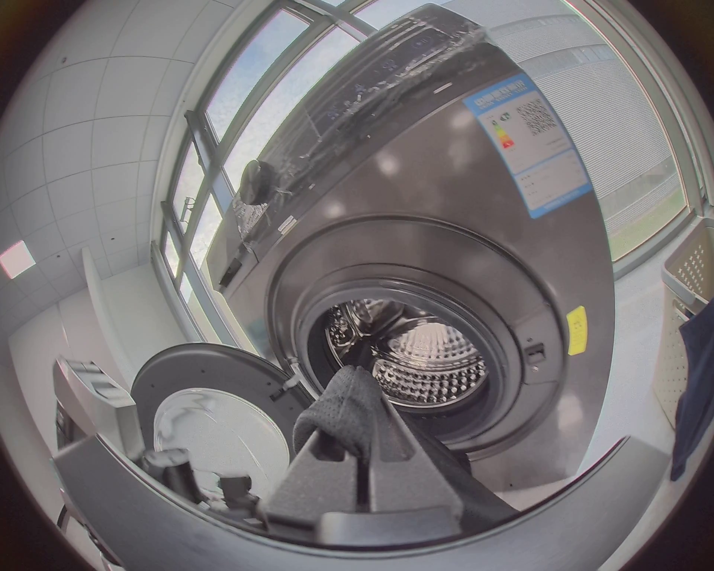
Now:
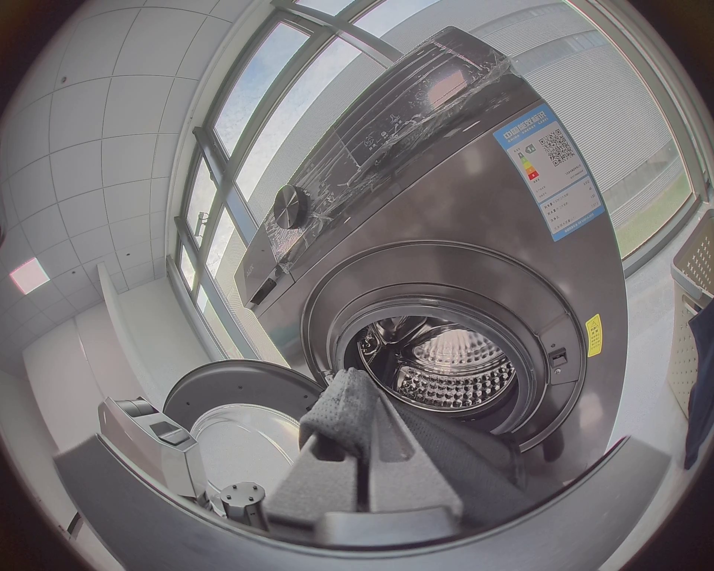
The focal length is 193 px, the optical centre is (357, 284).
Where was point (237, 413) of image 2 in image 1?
[200, 398]
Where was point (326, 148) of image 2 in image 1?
[293, 121]
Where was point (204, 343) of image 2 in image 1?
[186, 333]
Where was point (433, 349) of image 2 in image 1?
[410, 343]
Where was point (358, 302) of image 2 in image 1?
[320, 284]
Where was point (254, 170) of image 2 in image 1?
[245, 158]
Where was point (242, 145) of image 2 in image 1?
[232, 130]
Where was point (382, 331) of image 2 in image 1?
[357, 322]
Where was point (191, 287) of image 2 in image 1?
[175, 274]
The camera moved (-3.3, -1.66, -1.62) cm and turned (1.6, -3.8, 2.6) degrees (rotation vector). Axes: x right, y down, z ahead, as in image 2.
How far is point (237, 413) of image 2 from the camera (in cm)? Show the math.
Same point in image 1: (200, 398)
Lens distortion: too large to triangulate
Estimated depth ≈ 29.3 cm
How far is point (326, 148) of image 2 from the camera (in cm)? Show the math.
Same point in image 1: (293, 121)
Lens distortion: too large to triangulate
Estimated depth ≈ 19.9 cm
